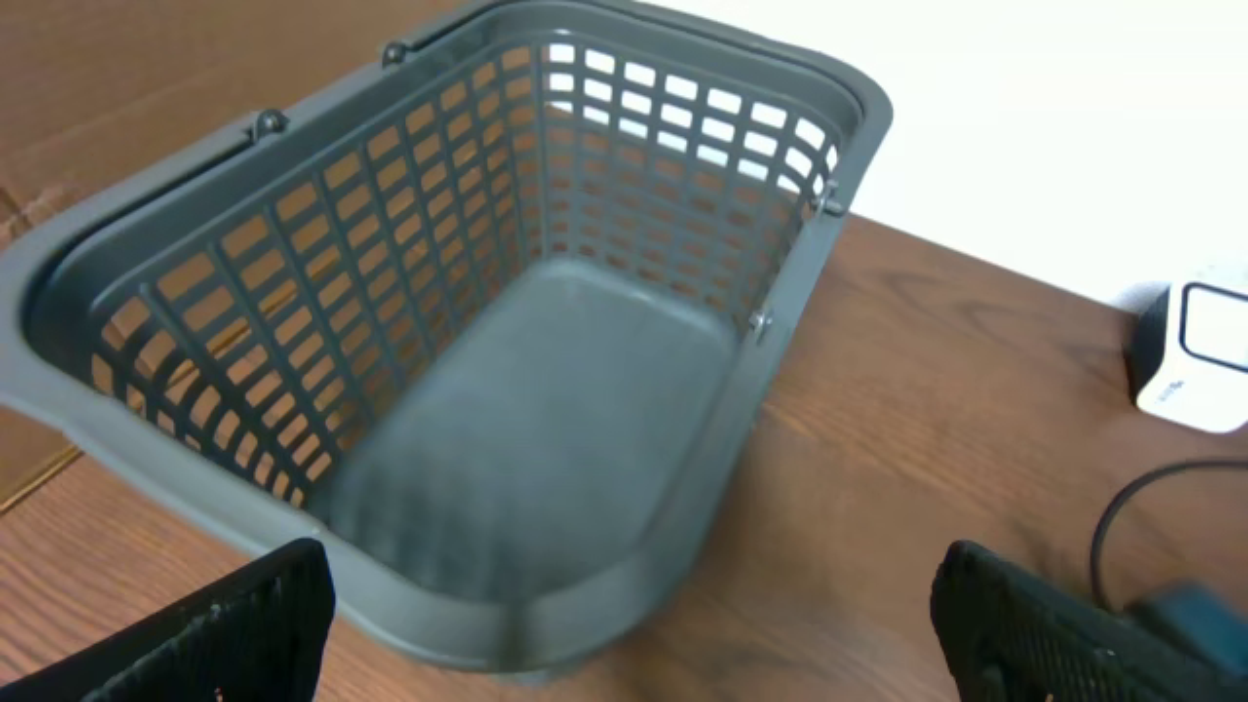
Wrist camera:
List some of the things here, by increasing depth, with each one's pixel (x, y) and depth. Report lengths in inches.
1. cardboard box: [98, 92], 16.7 in
2. white and black device: [1188, 351], 22.2 in
3. gray plastic basket: [498, 316], 23.5 in

